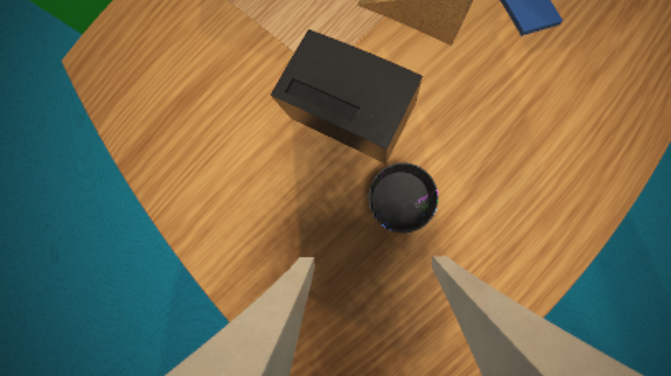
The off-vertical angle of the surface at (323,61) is 90 degrees.
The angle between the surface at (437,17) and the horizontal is 90 degrees.
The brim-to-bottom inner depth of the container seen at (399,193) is 4 cm.
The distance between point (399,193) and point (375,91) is 10 cm.
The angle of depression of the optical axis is 81 degrees.
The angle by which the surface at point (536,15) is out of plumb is 90 degrees.
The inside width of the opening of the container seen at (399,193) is 5 cm.
